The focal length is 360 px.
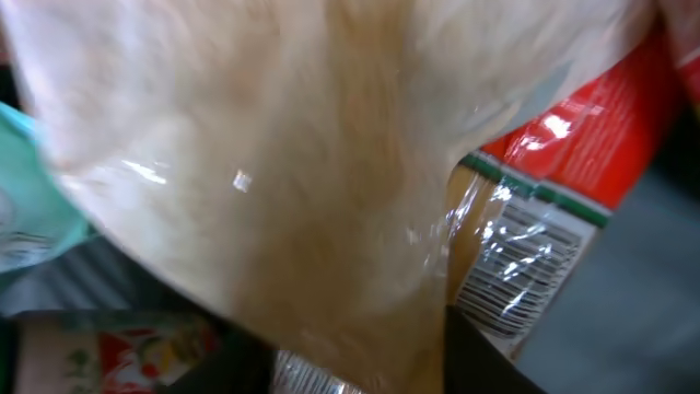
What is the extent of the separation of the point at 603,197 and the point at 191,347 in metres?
0.13

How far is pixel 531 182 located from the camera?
0.09m

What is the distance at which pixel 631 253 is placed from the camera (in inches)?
4.74

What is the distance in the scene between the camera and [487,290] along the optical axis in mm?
98

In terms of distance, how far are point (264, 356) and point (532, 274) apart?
0.240ft

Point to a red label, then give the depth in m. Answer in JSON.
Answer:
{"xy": [592, 142], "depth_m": 0.090}

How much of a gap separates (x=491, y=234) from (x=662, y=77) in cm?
5.6

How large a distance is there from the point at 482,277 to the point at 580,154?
0.133 feet

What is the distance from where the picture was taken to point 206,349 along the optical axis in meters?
0.12

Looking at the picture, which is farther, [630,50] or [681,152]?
[681,152]

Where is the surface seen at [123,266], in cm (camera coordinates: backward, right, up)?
(-16.1, -10.4, -3.1)

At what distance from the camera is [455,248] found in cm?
9.7

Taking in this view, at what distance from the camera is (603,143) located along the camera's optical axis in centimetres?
9.0

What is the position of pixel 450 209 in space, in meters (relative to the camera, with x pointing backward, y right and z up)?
(-0.097, 0.027, -0.003)

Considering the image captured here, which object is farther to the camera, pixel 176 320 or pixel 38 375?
pixel 176 320

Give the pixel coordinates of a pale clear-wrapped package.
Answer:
[273,187]

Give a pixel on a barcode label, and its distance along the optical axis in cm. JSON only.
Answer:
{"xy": [523, 254], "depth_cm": 9.6}

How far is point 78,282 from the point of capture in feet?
0.54

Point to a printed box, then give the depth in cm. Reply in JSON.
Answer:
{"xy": [120, 356], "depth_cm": 10.3}

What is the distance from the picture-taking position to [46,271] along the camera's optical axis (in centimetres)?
16.6
